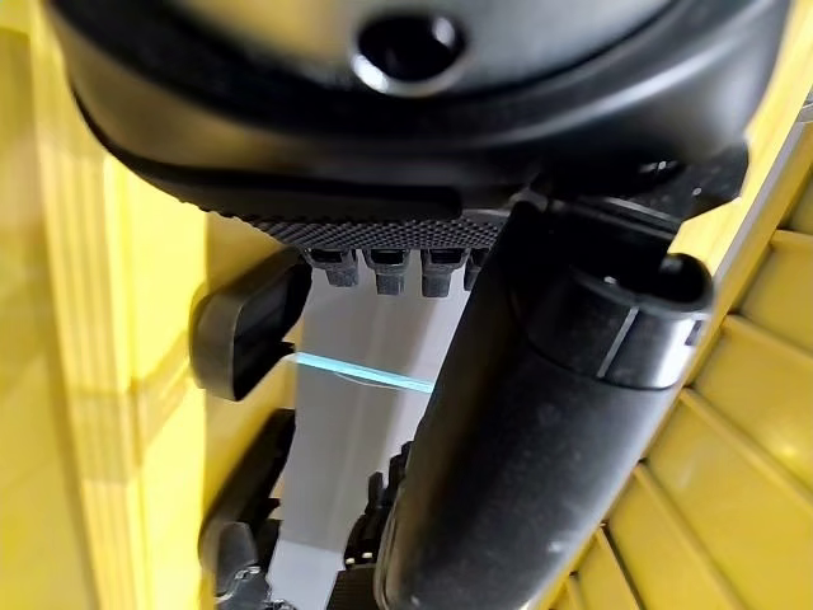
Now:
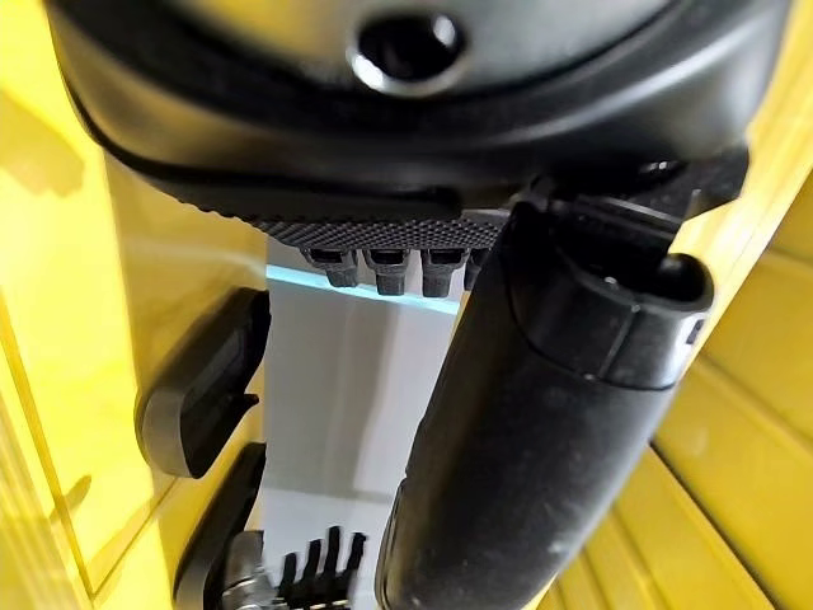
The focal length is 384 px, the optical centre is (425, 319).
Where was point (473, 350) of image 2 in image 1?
on the gripper
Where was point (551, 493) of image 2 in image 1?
on the gripper
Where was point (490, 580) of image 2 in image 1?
on the gripper
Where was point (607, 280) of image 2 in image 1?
on the gripper
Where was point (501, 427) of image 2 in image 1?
on the gripper
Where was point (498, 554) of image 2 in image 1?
on the gripper
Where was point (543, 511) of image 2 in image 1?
on the gripper
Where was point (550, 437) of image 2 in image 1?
on the gripper
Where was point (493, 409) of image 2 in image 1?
on the gripper
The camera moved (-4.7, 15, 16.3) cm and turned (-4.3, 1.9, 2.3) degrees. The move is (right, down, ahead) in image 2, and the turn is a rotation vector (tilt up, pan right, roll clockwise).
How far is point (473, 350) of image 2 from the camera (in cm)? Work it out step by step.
Match in image 1: it moves with the camera, so can't triangulate
Depth ≈ 7.3 cm
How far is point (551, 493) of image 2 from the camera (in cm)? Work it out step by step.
Match in image 1: it moves with the camera, so can't triangulate
Depth ≈ 7.7 cm
